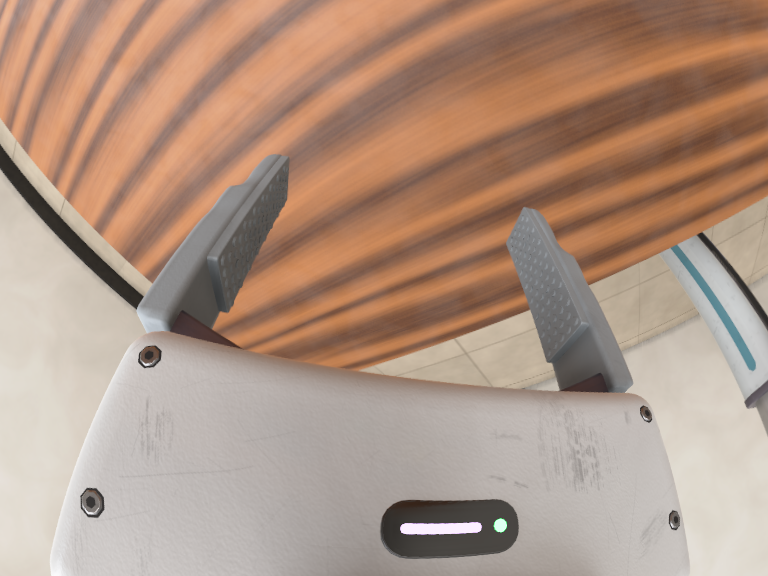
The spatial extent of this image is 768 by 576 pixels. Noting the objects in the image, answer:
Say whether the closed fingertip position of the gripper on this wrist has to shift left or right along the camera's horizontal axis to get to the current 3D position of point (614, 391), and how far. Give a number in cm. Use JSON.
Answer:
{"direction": "right", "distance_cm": 5.4}

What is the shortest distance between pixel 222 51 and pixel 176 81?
0.053 m

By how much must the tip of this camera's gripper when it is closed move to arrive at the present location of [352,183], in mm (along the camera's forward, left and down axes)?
(138, 37, -53)

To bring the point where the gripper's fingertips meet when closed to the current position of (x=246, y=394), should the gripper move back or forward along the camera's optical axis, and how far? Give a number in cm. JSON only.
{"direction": "back", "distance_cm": 9.8}

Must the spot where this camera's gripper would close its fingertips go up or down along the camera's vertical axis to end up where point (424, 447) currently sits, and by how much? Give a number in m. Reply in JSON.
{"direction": "down", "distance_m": 0.061}

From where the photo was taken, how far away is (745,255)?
1098 mm

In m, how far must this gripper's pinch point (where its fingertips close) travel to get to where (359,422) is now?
0.114

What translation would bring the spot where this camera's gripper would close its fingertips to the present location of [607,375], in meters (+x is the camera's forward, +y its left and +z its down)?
(-0.064, -0.053, 0.063)

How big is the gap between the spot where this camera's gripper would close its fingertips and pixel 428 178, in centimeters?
14.5

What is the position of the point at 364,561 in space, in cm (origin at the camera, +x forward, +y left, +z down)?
(3.0, 0.2, 3.2)

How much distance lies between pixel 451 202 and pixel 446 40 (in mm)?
141

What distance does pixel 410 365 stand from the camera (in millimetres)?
1827

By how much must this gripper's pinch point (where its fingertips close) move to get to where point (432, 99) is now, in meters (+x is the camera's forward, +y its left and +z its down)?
(0.083, -0.027, -0.106)

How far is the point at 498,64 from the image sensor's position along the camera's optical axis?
19.9 centimetres

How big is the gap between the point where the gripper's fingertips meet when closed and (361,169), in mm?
146

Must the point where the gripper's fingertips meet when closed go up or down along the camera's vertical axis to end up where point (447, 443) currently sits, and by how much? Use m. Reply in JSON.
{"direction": "down", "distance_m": 0.061}

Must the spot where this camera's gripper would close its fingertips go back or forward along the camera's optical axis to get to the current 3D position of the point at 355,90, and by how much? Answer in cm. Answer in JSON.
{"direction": "forward", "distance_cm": 8.1}

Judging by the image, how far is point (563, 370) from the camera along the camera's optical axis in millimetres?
97

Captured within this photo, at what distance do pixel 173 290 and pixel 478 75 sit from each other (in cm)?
24.5

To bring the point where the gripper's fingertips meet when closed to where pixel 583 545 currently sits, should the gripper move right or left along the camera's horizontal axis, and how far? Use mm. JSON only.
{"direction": "right", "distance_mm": 20}
